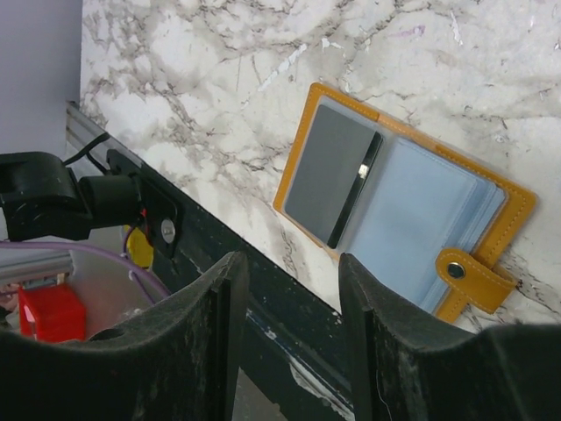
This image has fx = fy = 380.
the spot at pixel (69, 333) camera distance (inches) ... 28
the spot at pixel (168, 392) depth (inches) ... 3
the spot at pixel (367, 104) or the spot at pixel (550, 116) farther away ... spot at pixel (367, 104)
camera range to the spot at pixel (218, 120) (inches) ... 14
far object the spot at pixel (521, 132) vs the spot at pixel (377, 124) ... spot at pixel (377, 124)
